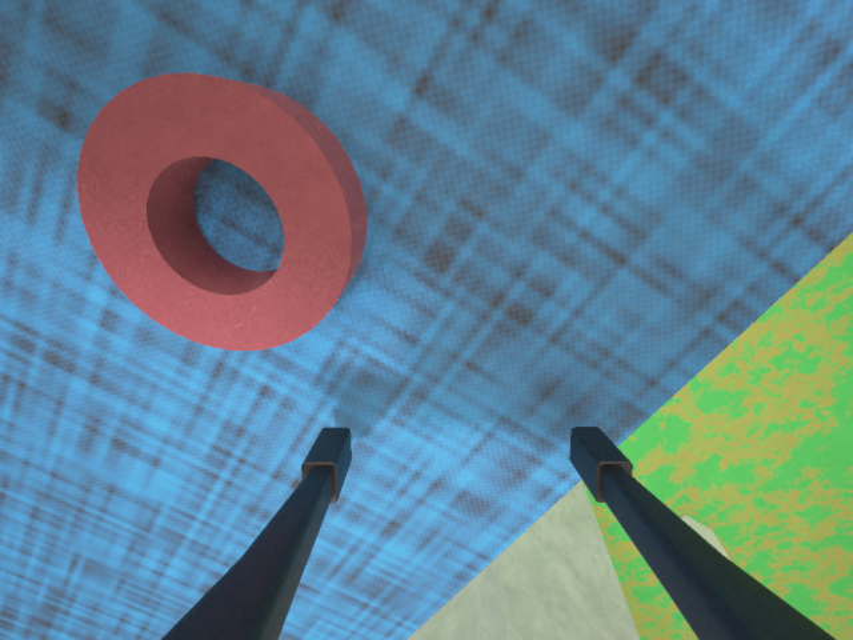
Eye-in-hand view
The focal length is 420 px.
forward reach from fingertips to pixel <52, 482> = 0.026 m
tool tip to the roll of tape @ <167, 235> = 0.099 m
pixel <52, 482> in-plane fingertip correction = 0.154 m to the left, 0.029 m down
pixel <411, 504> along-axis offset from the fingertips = 0.019 m
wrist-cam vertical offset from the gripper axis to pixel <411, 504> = 0.033 m down
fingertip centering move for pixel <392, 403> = 0.022 m to the left, 0.010 m up
